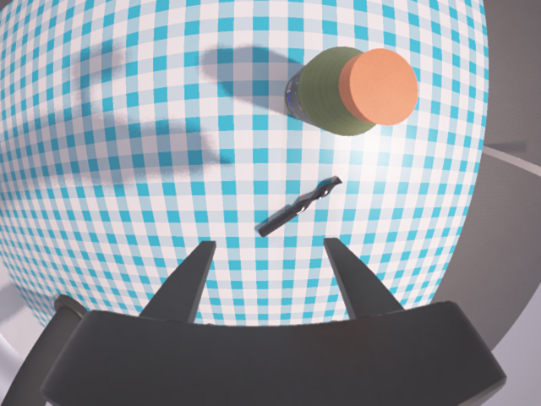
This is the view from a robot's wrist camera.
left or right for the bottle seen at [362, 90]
right
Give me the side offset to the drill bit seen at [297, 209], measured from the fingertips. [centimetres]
right: 2.9 centimetres
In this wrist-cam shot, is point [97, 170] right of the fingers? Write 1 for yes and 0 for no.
0
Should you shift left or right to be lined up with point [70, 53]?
left
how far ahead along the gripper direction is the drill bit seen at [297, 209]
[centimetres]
10.6 centimetres
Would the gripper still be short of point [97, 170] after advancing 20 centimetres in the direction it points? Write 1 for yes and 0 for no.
0
